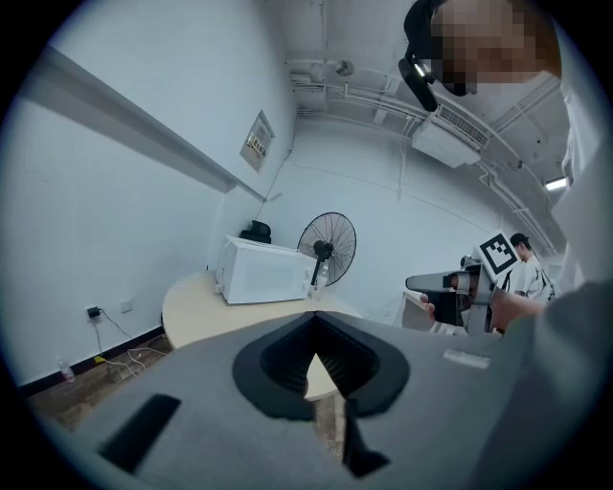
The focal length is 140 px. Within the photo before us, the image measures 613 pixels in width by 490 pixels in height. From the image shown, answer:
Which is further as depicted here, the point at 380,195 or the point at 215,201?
the point at 380,195

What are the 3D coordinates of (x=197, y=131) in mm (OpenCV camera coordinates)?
(-713, -713, 649)

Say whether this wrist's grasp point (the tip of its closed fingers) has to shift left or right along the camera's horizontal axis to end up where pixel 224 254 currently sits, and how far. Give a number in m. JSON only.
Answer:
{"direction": "left", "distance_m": 0.415}

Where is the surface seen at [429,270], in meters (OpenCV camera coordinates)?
(1.815, 0.418, 1.804)

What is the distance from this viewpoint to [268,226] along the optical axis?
6.439 ft

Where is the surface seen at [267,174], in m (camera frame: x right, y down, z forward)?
(-0.535, -0.877, 1.720)

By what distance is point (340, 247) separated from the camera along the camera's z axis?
1.46m

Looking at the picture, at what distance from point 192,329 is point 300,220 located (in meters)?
1.73

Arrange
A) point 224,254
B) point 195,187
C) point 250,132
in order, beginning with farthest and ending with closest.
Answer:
point 250,132, point 195,187, point 224,254

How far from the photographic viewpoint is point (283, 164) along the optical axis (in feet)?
6.53

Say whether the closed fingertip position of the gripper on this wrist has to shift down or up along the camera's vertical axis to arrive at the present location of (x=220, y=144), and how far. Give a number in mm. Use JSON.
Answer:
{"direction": "up", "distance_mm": 801}

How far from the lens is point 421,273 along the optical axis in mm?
1816

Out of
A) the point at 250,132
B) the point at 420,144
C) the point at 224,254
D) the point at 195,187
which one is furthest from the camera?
the point at 420,144

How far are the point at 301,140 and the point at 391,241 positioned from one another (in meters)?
2.04

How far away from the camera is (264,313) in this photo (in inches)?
22.56

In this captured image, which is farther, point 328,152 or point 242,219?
point 328,152

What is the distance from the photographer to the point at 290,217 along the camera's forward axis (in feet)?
6.43

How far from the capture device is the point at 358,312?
189.1 cm

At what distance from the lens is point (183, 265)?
1.00 m

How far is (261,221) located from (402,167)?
2.27 m

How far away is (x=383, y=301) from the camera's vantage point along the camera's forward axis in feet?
6.11

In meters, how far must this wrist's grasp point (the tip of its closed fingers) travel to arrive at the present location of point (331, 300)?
0.92

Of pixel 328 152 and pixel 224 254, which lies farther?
pixel 328 152

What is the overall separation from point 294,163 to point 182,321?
2192mm

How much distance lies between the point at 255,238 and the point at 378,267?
1664 millimetres

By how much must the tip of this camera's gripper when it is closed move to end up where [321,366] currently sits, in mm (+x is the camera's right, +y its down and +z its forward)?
(28, 320, 249)

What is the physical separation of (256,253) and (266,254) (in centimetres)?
5.0
